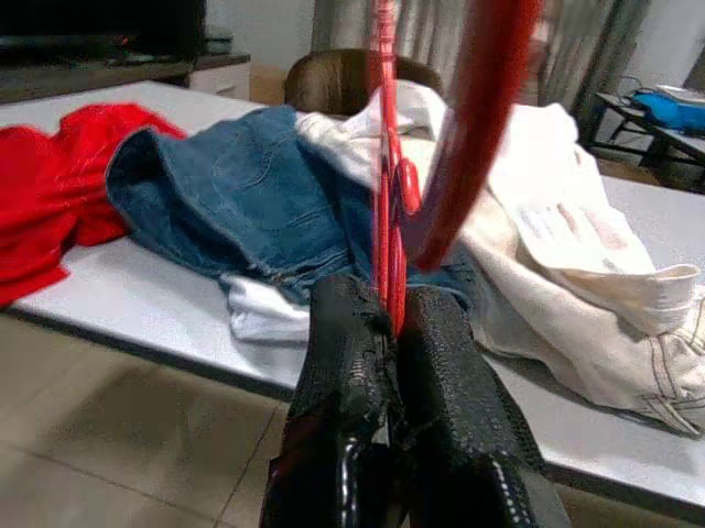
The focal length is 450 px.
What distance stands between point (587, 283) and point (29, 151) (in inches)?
19.79

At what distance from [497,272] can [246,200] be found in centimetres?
23.0

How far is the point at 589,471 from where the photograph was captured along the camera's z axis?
9.86 inches

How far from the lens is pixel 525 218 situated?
31.9 cm

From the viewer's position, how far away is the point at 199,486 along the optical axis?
0.90 m

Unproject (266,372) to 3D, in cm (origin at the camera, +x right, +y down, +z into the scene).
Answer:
(-5.5, 7.1, 28.3)

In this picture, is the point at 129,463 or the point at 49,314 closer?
the point at 49,314

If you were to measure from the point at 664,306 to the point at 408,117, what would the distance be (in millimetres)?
241

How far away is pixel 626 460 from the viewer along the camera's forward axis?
26.1cm

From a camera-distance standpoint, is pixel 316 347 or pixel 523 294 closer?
pixel 316 347

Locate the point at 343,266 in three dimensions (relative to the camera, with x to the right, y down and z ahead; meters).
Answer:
(-0.007, 0.005, 0.344)

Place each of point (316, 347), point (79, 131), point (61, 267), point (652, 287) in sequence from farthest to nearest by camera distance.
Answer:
point (79, 131), point (61, 267), point (652, 287), point (316, 347)

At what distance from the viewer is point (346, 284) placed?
0.08 metres

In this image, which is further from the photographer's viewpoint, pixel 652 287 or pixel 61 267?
pixel 61 267

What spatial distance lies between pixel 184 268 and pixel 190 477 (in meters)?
0.74

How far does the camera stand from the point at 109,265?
35.2 centimetres

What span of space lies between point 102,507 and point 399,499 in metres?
1.02

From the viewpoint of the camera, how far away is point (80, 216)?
36.1 cm

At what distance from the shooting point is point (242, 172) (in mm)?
447

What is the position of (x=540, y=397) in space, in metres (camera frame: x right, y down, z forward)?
(0.126, 0.091, 0.294)

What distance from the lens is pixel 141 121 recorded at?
0.49 metres

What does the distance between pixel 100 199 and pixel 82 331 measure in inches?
4.99

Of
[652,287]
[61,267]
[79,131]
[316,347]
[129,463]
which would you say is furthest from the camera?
[129,463]
